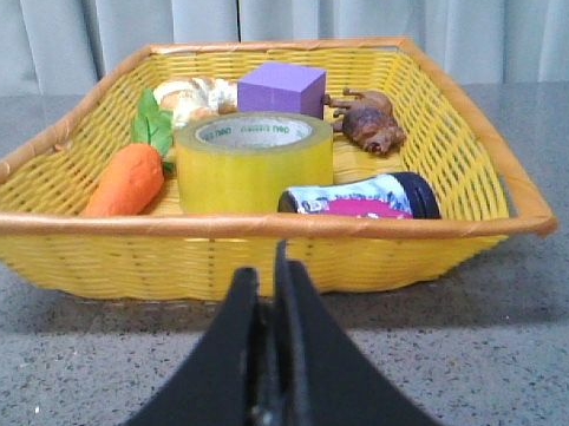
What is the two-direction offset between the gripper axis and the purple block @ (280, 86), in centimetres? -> Right by 1.2 centimetres and down by 4.9 centimetres.
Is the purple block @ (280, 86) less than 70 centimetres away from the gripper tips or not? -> Yes.
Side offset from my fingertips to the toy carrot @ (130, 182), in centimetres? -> Left by 9.1 centimetres.
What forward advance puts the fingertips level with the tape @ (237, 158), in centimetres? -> ~23.4 centimetres.
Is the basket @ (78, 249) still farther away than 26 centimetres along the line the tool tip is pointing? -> No.
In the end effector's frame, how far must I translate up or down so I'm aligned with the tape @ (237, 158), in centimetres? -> Down by 5.9 centimetres.
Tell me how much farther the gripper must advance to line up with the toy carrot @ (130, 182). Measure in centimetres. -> ~25.7 centimetres.
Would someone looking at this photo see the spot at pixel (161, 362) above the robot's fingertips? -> No.
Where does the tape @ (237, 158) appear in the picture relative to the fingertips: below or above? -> Above.
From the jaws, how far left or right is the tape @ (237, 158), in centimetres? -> Left by 1.8 centimetres.
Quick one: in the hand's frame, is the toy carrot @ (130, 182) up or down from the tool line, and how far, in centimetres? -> Down by 8.5 centimetres.
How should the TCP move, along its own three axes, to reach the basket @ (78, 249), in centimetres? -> Left by 8.9 centimetres, down by 6.9 centimetres and forward by 14.1 centimetres.
